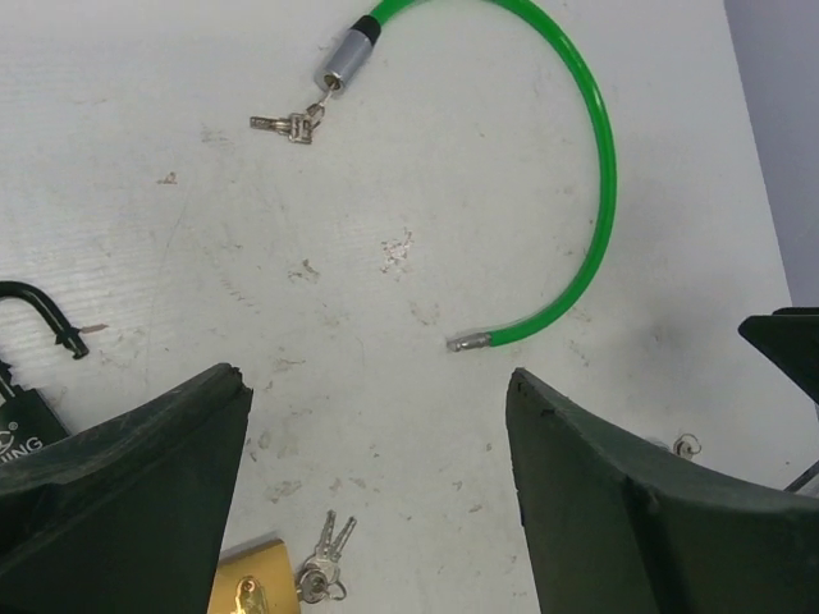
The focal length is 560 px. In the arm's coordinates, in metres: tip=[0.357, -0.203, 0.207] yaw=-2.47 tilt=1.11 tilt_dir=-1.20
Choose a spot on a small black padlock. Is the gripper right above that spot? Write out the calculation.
Small black padlock: at (22, 427)
Going straight down, the gripper lands at: (213, 384)
Error right in the picture ≈ -0.089 m
Error up in the picture ≈ -0.022 m
Picture right, in the arm's axes = (cos(yaw), sin(yaw)) = (cos(-2.47), sin(-2.47)) = (-0.783, -0.622)
Picture up, in the arm's axes = (-sin(yaw), cos(yaw)) = (0.622, -0.783)
Move = error right × picture right + error up × picture up = -0.089 × (-0.783, -0.622) + (-0.022) × (0.622, -0.783) = (0.056, 0.073) m
Goal = tip + move = (0.357, -0.203) + (0.056, 0.073) = (0.413, -0.130) m
Length of the move = √(0.056² + 0.073²) = 0.092 m
Lined up (within 0.02 m)? 0.092 ≥ 0.02, so no
